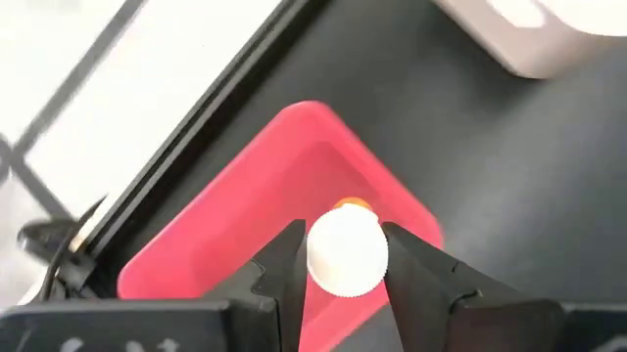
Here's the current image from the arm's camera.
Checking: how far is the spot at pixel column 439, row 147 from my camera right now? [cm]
roughly 24.5 centimetres
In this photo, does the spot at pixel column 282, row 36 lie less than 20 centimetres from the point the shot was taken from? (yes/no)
no
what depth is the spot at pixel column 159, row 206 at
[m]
roughly 0.287 metres
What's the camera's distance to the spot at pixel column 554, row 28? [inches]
roughly 6.8 inches
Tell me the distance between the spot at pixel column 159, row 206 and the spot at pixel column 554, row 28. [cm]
roughly 31.5 centimetres
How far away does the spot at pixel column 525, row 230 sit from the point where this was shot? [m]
roughly 0.230 metres
